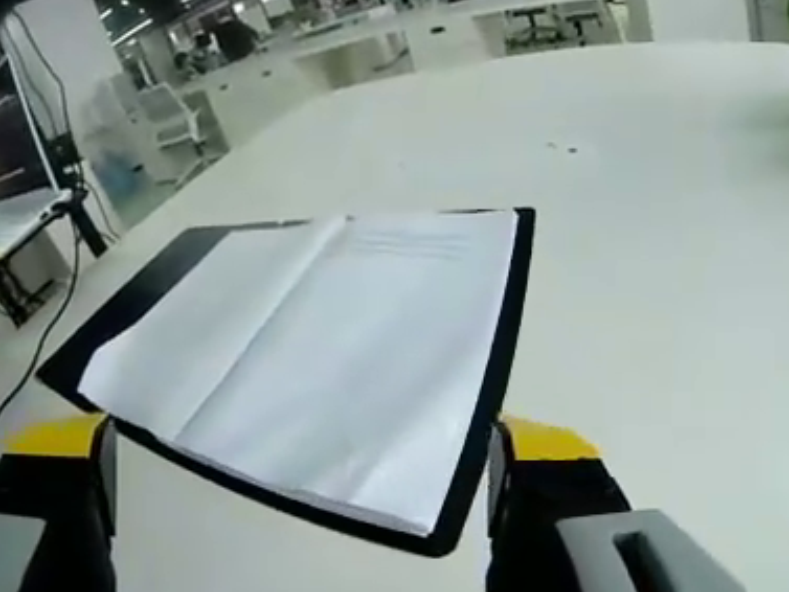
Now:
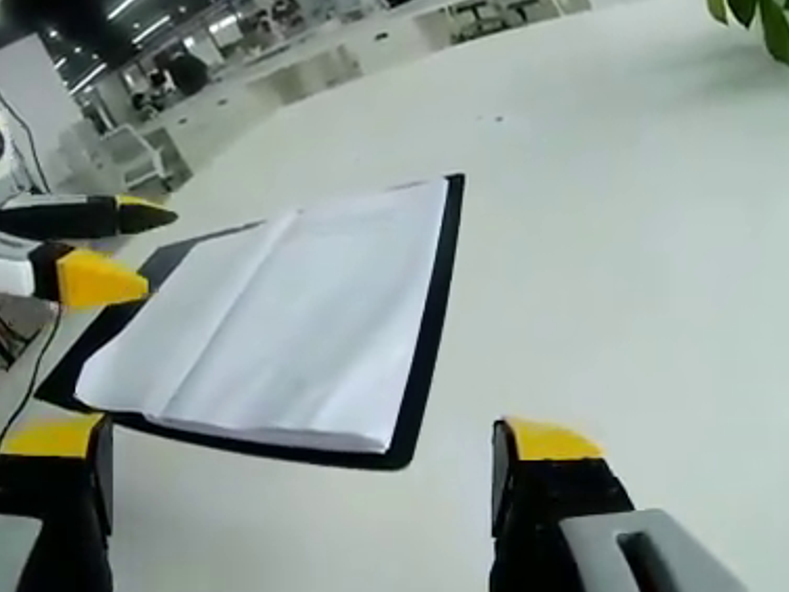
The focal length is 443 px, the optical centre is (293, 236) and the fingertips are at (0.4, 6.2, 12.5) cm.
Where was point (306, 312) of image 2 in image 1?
[355, 352]
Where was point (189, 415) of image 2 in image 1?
[206, 448]
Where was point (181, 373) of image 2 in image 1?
[199, 394]
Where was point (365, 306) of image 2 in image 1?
[420, 358]
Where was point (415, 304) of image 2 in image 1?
[476, 366]
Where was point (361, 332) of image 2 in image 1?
[414, 392]
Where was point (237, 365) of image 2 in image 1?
[266, 400]
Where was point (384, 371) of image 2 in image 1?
[437, 449]
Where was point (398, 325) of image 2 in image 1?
[456, 393]
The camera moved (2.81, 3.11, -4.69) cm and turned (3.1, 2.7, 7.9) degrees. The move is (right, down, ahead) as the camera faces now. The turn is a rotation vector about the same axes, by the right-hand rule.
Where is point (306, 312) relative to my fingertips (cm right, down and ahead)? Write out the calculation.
In image 1: (355, 352)
Lens distortion: small
Corrected for the turn = (355, 352) rotated by (-3.1, -2.7, -7.9) degrees = (352, 369)
Shift in y = 369 − 312 = 57 px
Pixels from centre = 369 − 236 = 133 px
Depth = (focal length × move down − pixels from centre × move ahead) / shift = (443 × 3.11 − 133 × (-4.69)) / 57 = (1377.73 − (-623.77)) / 57 = 2001.5 / 57 = 35.1 cm
Right of the camera = (x − centre x) × depth / focal length = (306 − 293) × 35.1 / 443 = 1.0 cm
Down from the camera = (y − centre y) × depth / focal length = (312 − 236) × 35.1 / 443 = 6.0 cm
Offset = (right, down, depth) − fingertips = (1.0, 6.0, 35.1) − (0.4, 6.2, 12.5) = (0.6, -0.2, 22.6) cm
Between the fingers? no
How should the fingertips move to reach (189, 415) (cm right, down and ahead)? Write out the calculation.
In image 1: (206, 448)
Lens distortion: too large to triangulate
Depth ≈ 30.3 cm
Right of the camera ≈ -7.7 cm
Down from the camera ≈ 13.3 cm
Offset = (right, down, depth) − fingertips = (-7.7, 13.3, 30.3) − (0.4, 6.2, 12.5) = (-8.1, 7.1, 17.8) cm
Between the fingers? no
